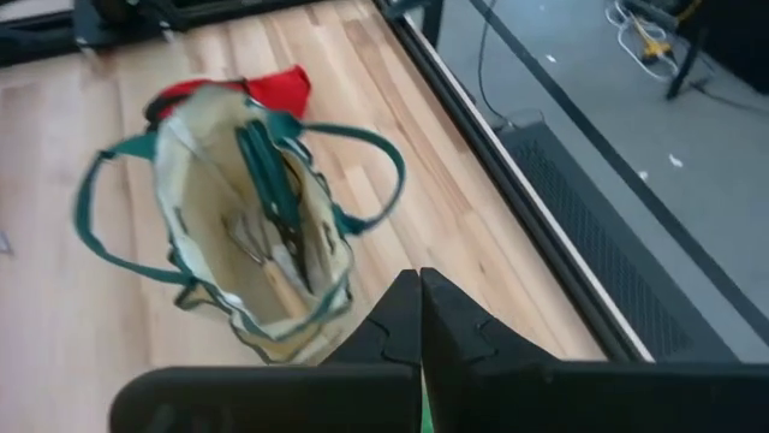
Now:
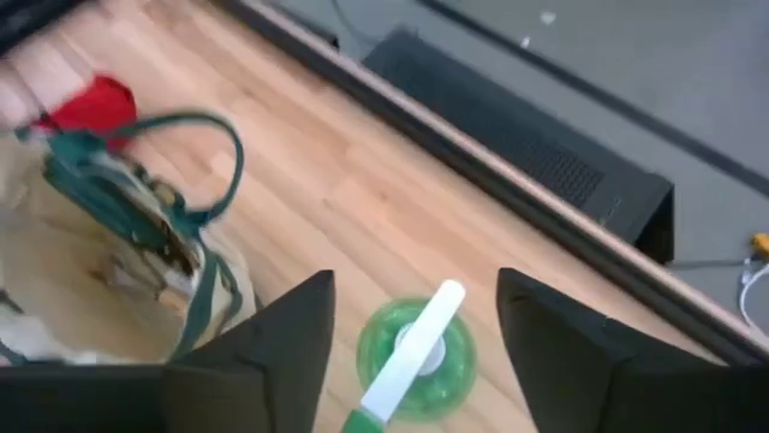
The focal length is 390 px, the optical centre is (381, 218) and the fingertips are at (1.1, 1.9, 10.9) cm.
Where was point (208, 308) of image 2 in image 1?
[330, 301]
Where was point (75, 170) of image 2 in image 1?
[273, 143]
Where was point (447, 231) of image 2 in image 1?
[526, 325]
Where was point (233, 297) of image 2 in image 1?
[347, 302]
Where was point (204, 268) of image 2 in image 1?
[344, 270]
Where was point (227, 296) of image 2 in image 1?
[344, 299]
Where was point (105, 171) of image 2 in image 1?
[292, 153]
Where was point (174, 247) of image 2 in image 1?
[302, 230]
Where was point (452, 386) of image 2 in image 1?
out of view
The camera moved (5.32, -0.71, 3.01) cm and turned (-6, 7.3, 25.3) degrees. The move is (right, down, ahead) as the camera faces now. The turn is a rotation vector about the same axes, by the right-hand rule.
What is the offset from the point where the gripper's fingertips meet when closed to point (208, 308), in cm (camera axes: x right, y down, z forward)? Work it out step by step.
Match in image 1: (330, 301)
Lens distortion: small
With the camera's turn undone = (330, 301) rotated by (6, -7.3, -25.3) degrees = (313, 286)
Disparity in x = 313 − 208 = 105 px
Pixels from centre = 313 − 381 = -68 px
Depth = (focal length × move right − pixels from centre × move ahead) ÷ disparity = (390 × 5.32 − (-68) × 3.01) ÷ 105 = (2074.8 − (-204.68)) ÷ 105 = 2279.48 ÷ 105 = 21.7 cm
Right of the camera = (x − centre x) × depth ÷ focal length = (208 − 381) × 21.7 ÷ 390 = -9.6 cm
Down from the camera = (y − centre y) × depth ÷ focal length = (308 − 218) × 21.7 ÷ 390 = 5.0 cm
From the fingertips = (right, down, depth) − fingertips = (-9.6, 5.0, 21.7) − (1.1, 1.9, 10.9) = (-10.7, 3.1, 10.8) cm
Is that point where the fingertips would close? no
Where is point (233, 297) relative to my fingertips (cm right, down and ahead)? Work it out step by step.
Match in image 1: (347, 302)
Lens distortion: small
With the camera's turn undone = (347, 302) rotated by (6, -7.3, -25.3) degrees = (329, 279)
Disparity in x = 329 − 233 = 96 px
Pixels from centre = 329 − 381 = -52 px
Depth = (focal length × move right − pixels from centre × move ahead) ÷ disparity = (390 × 5.32 − (-52) × 3.01) ÷ 96 = (2074.8 − (-156.52)) ÷ 96 = 2231.32 ÷ 96 = 23.2 cm
Right of the camera = (x − centre x) × depth ÷ focal length = (233 − 381) × 23.2 ÷ 390 = -8.8 cm
Down from the camera = (y − centre y) × depth ÷ focal length = (297 − 218) × 23.2 ÷ 390 = 4.7 cm
From the fingertips = (right, down, depth) − fingertips = (-8.8, 4.7, 23.2) − (1.1, 1.9, 10.9) = (-9.9, 2.8, 12.3) cm
Is that point where the fingertips would close? no
